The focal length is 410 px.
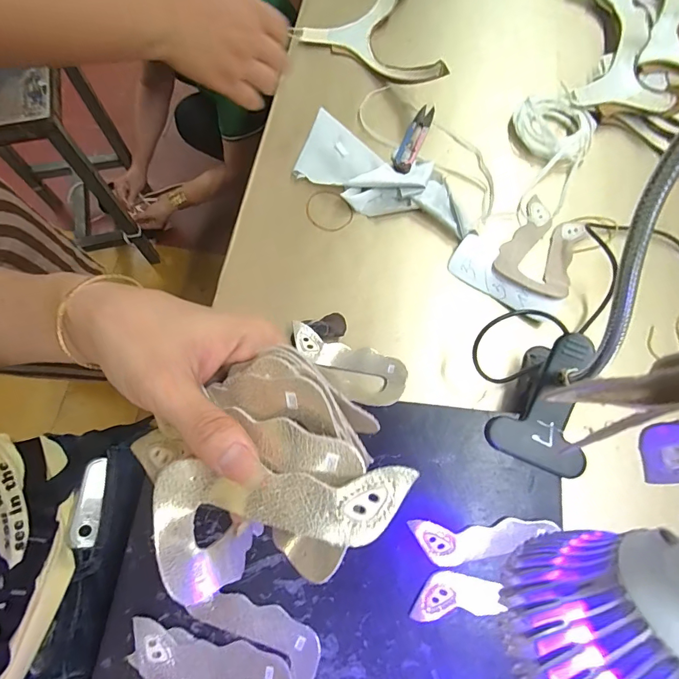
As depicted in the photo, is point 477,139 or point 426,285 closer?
point 426,285

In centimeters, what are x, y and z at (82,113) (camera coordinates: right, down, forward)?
(-90.8, -79.8, 144.4)

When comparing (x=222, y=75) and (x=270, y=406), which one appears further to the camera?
(x=222, y=75)

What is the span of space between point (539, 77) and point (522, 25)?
0.088 m

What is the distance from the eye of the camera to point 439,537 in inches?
11.44

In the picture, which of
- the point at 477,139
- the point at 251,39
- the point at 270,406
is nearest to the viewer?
the point at 270,406

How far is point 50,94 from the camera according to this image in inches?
29.13

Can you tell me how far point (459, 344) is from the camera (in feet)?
1.224

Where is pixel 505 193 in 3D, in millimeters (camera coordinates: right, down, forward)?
(170, -149, 418)

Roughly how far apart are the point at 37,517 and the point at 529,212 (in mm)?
517

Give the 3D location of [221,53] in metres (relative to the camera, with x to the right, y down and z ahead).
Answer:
(-0.101, -0.243, 0.348)

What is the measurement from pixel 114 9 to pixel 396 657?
485 mm

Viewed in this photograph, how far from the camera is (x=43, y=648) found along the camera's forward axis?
0.302 metres

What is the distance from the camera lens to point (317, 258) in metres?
0.391

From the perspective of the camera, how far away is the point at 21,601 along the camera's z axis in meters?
0.299

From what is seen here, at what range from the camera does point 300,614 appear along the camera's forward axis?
0.905 ft

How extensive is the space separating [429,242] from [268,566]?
309mm

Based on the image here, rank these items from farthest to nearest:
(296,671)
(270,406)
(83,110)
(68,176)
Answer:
(83,110), (68,176), (296,671), (270,406)

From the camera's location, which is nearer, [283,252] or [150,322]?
[150,322]

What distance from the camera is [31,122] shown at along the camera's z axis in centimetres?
72.0

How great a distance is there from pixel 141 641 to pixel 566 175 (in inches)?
21.33

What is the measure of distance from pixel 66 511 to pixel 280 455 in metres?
0.288

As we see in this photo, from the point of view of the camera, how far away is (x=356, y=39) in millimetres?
483
